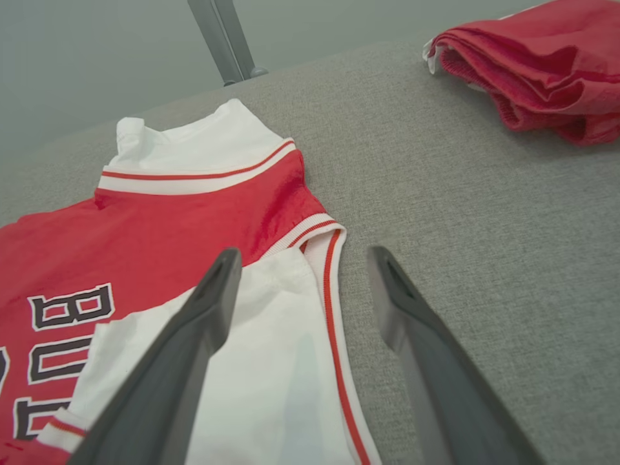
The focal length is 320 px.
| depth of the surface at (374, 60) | 30.5 cm |
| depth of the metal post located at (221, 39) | 54.8 cm |
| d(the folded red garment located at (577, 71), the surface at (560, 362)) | 13.7 cm |
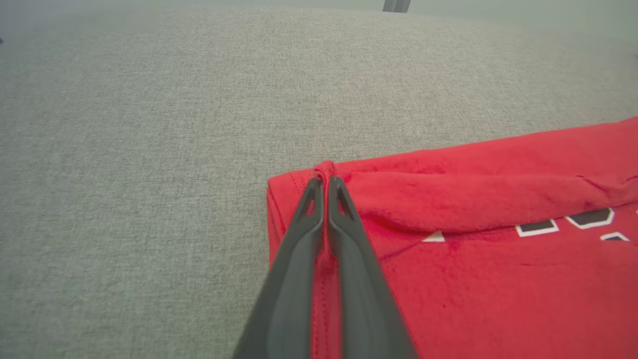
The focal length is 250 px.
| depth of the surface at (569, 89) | 22.5 cm |
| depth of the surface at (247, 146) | 15.3 cm |
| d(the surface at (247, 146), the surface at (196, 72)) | 9.1 cm |
